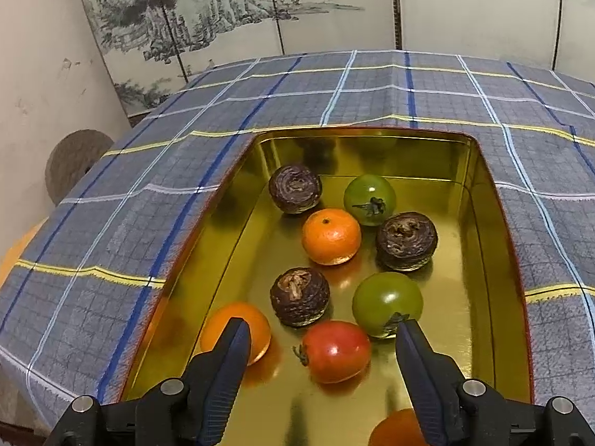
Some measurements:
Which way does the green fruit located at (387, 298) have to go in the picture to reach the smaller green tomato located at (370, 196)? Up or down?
up
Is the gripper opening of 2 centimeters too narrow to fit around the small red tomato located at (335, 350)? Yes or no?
yes
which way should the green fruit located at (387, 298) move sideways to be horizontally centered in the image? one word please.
left
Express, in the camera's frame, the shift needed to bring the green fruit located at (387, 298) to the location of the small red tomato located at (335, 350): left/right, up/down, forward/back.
left by 2.6 centimeters, down by 2.3 centimeters, back by 0.9 centimeters
